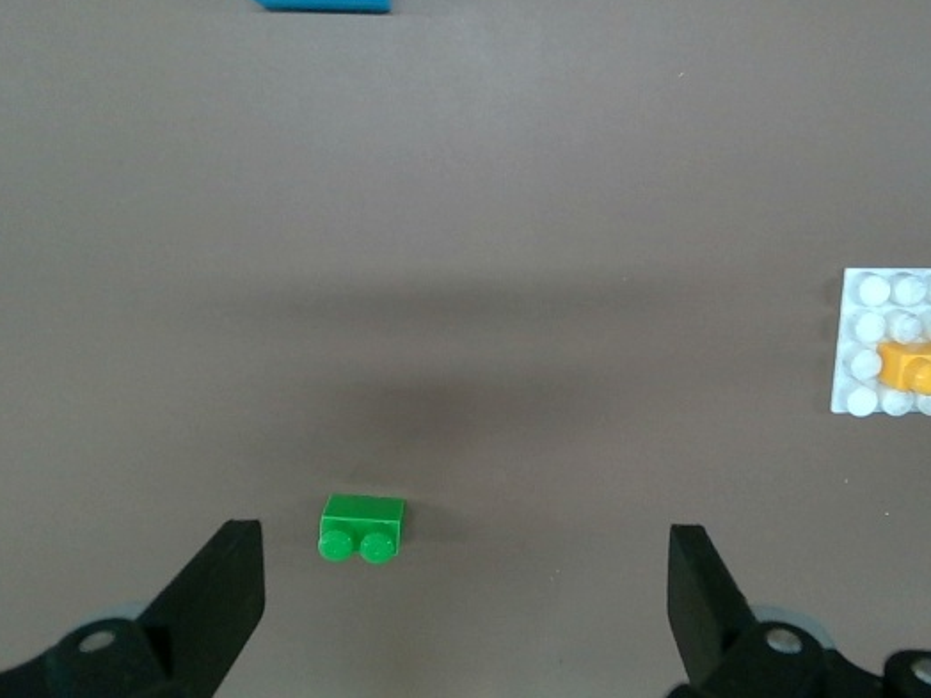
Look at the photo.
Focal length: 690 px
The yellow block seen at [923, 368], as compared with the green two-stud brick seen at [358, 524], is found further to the right in the image.
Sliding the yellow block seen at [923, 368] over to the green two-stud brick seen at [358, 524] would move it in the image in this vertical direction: down.
